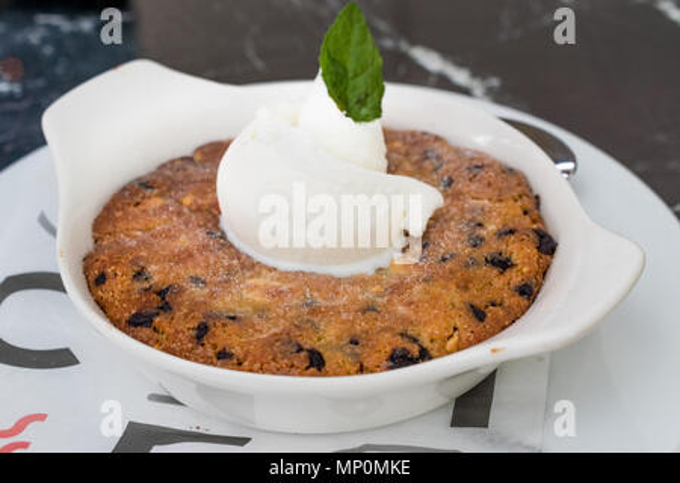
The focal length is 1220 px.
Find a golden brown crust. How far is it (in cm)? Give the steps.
Pixel: (321, 311)
Edges: (89, 284), (547, 261)
Apparent size = sqrt((547 - 89)^2 + (284 - 261)^2) = 459 px
Physical size: about 13.1 cm
Distance from the camera = focal length * physical size / apparent size = 1220 * 13.1 / 459 = 34.8 cm
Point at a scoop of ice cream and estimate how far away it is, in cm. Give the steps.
Pixel: (318, 192)
Edges: (222, 159), (423, 228)
Apparent size = sqrt((423 - 222)^2 + (228 - 159)^2) = 213 px
Physical size: about 6.2 cm
Distance from the camera = focal length * physical size / apparent size = 1220 * 6.2 / 213 = 35.5 cm
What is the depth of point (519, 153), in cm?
39.9
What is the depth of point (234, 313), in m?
0.341
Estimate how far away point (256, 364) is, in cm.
32.4
